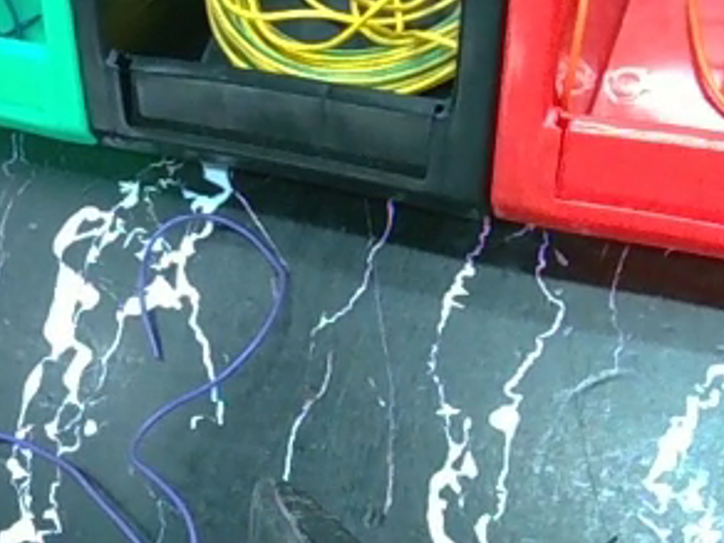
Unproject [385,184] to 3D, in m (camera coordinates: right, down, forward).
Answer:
(0.005, -0.022, 0.285)

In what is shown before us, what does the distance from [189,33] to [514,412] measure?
0.505ft

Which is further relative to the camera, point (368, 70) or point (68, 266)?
point (68, 266)

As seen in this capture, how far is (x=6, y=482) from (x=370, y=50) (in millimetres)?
171

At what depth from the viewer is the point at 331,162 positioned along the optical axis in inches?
11.44

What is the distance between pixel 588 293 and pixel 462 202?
0.044m

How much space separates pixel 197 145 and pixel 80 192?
0.217 ft

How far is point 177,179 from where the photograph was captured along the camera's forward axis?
34.3cm

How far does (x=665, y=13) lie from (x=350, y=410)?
13.5 cm

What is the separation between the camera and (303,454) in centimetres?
30.0

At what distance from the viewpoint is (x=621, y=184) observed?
0.858 ft

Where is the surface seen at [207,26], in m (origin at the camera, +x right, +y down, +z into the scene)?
(-0.051, -0.078, 0.350)

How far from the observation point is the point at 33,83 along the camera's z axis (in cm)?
32.0

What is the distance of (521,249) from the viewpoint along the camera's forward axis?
0.305 meters

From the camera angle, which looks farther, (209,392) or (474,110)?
(209,392)

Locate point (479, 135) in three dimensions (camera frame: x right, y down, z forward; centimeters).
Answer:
(2.6, -3.2, 26.8)

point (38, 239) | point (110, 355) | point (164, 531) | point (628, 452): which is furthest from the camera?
point (38, 239)

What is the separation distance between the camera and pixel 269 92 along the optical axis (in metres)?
0.289

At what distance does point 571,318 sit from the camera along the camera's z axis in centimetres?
29.5

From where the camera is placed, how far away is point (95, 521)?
1.013 feet

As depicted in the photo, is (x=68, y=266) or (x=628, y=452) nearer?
(x=628, y=452)

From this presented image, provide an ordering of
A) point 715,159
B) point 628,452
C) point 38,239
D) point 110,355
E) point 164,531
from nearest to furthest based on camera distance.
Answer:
1. point 715,159
2. point 628,452
3. point 164,531
4. point 110,355
5. point 38,239

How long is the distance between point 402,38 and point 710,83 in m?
0.081
